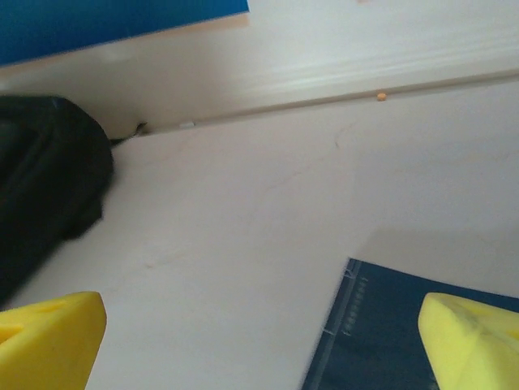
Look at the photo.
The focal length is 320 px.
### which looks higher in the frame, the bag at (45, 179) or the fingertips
The bag at (45, 179)

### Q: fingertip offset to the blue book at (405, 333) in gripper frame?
4.1 inches right, 4.7 inches down and 3.5 inches forward

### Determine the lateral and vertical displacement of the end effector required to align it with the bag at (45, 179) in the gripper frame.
9.2 inches left and 2.6 inches down

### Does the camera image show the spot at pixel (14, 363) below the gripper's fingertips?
Yes

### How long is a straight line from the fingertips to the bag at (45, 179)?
Approximately 13.5 inches

